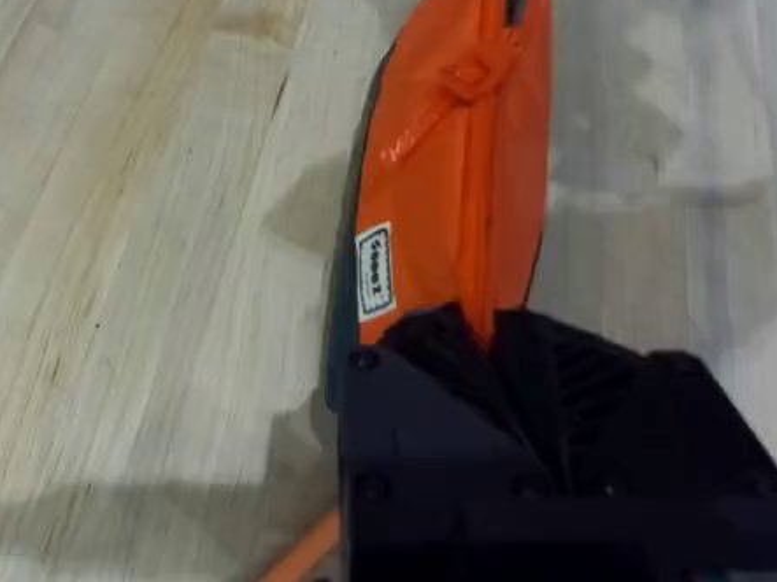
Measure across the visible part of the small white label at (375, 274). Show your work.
True size: about 3.3 cm
Endpoints: (374, 227), (377, 316)
Size in pixels = sqrt((377 - 374)^2 + (316 - 227)^2) = 89 px
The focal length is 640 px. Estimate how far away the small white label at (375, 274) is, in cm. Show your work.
Depth = focal length * true size / size in pixels = 640 * 3.3 / 89 = 23.7 cm
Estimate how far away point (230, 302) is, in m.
0.287
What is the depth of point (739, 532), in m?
0.088
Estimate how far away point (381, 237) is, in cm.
23.0
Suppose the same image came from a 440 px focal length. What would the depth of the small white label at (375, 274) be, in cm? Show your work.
Depth = focal length * true size / size in pixels = 440 * 3.3 / 89 = 16.3 cm
